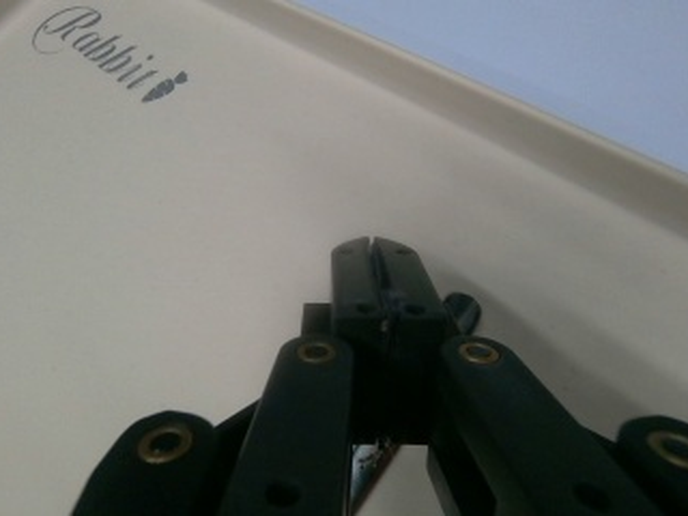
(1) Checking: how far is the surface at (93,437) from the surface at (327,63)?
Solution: approximately 141 millimetres
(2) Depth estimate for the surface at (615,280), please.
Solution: approximately 116 millimetres
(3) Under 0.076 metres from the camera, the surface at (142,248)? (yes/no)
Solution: no
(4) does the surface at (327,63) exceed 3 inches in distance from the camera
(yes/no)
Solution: yes
